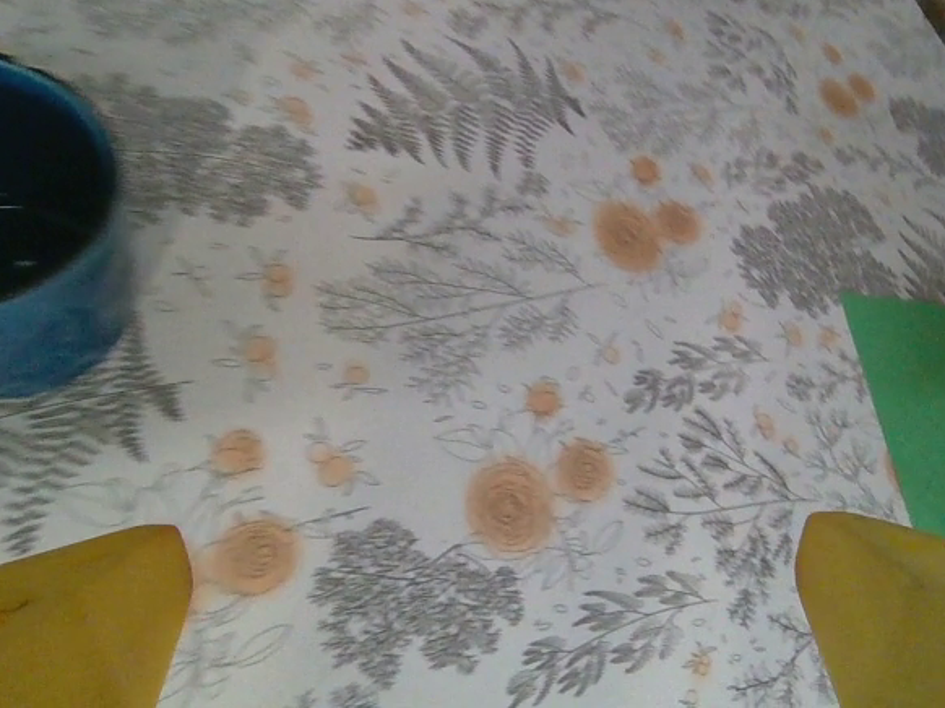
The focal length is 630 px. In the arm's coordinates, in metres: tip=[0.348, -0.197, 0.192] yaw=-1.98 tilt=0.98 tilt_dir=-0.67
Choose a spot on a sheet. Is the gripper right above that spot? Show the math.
Sheet: at (929, 416)
Going straight down, the gripper lands at: (326, 611)
Offset right in the image ~ 0.365 m
Offset up in the image ~ 0.114 m
Image right, in the arm's axes = (cos(yaw), sin(yaw)) = (cos(-1.98), sin(-1.98)) = (-0.398, -0.917)
Image up, in the arm's axes = (-sin(yaw), cos(yaw)) = (0.917, -0.398)
Move = offset right * image right + offset up * image up = 0.365 * (-0.398, -0.917) + 0.114 * (0.917, -0.398) = (-0.041, -0.380) m
Goal = tip + move = (0.348, -0.197) + (-0.041, -0.380) = (0.307, -0.577) m
Distance to move = sqrt((-0.041)**2 + (-0.380)**2) = 0.382 m
Lined up (within 0.02 m)? 0.382 >= 0.02, so no
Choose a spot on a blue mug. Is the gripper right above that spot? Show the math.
Blue mug: at (20, 254)
Going straight down, the gripper lands at: (326, 611)
Offset right in the image ~ -0.131 m
Offset up in the image ~ 0.124 m
Image right, in the arm's axes = (cos(yaw), sin(yaw)) = (cos(-1.98), sin(-1.98)) = (-0.398, -0.917)
Image up, in the arm's axes = (-sin(yaw), cos(yaw)) = (0.917, -0.398)
Move = offset right * image right + offset up * image up = -0.131 * (-0.398, -0.917) + 0.124 * (0.917, -0.398) = (0.166, 0.071) m
Goal = tip + move = (0.348, -0.197) + (0.166, 0.071) = (0.514, -0.126) m
Distance to move = sqrt(0.166**2 + 0.071**2) = 0.181 m
Lined up (within 0.02 m)? 0.181 >= 0.02, so no
